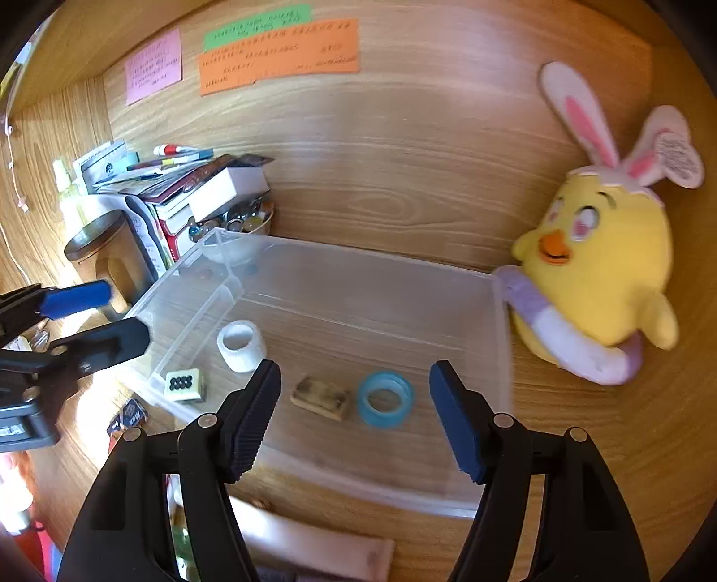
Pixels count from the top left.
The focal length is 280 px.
The physical width of the blue tape roll seen at x=382, y=380 comes out to 0.04 meters.
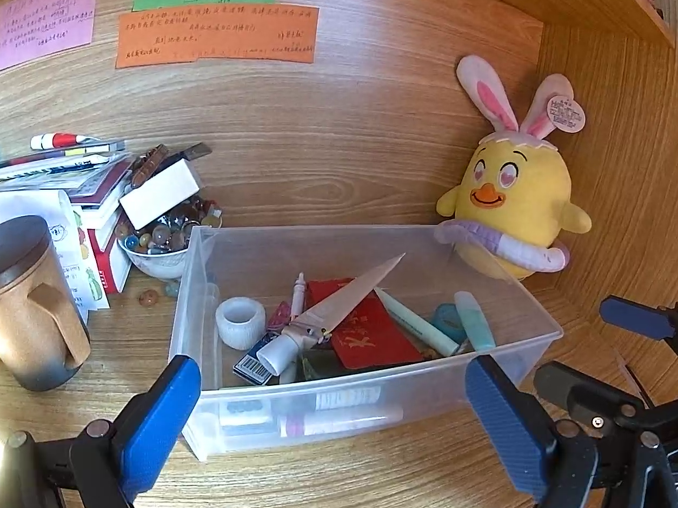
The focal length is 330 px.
The physical width of the white tape roll seen at x=239, y=315 comes out to 0.04 meters.
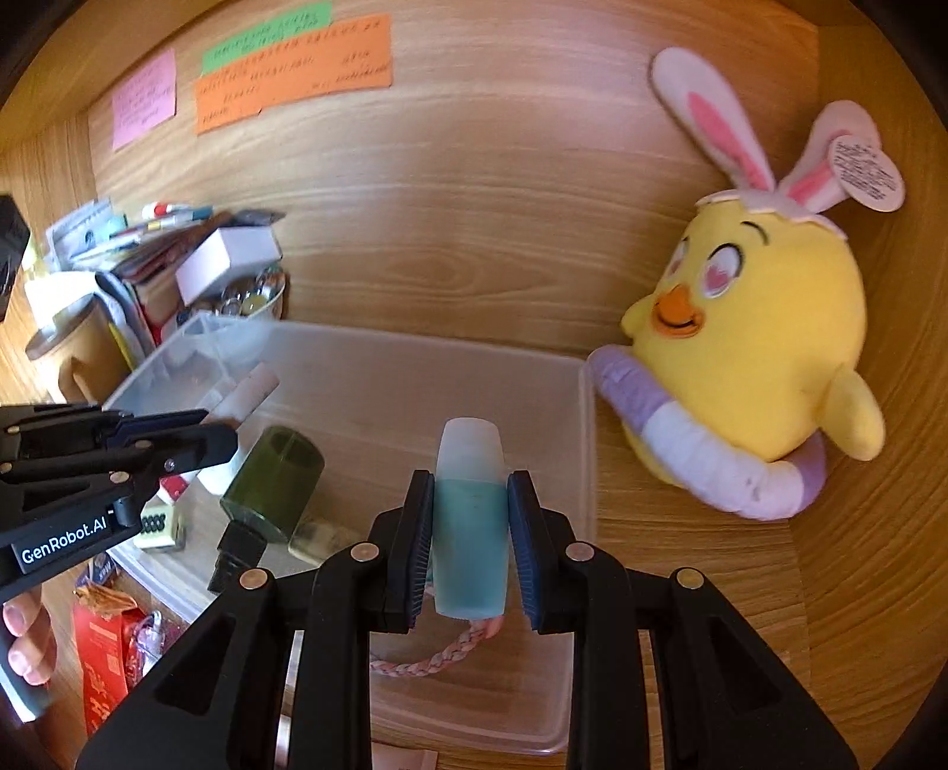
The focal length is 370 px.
The physical width of the frosted cap seen at x=468, y=453 comes out to 0.02 meters.
